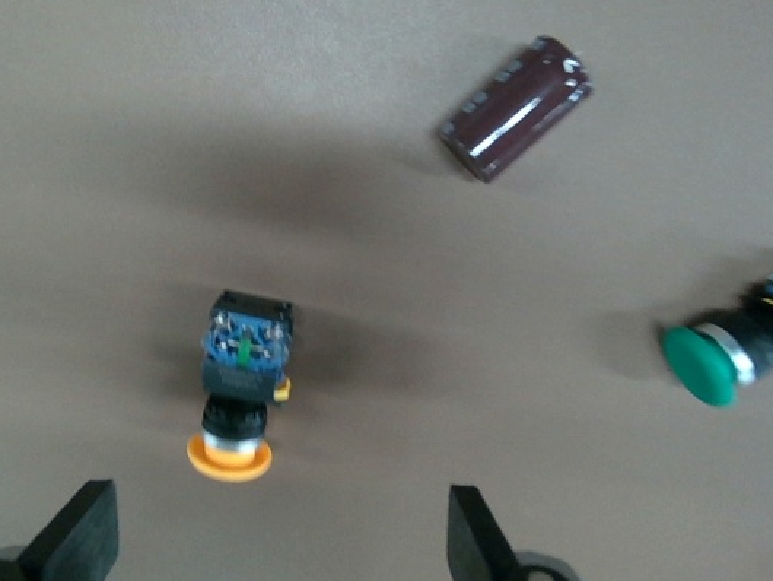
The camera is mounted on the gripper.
To face the small yellow-capped push button at [241, 380] head-on, the hand should translate 24 mm to the left and 13 mm up.
For the fingertips to be even with the green-capped button at [715, 355], the arm must advance 75 mm.
In the tool frame, the up-or-down offset from the tool line to the dark maroon cylinder at [519, 105] is 123 mm up.
To line the gripper up with the dark maroon cylinder at [519, 105], it needs to move 84 mm to the right.
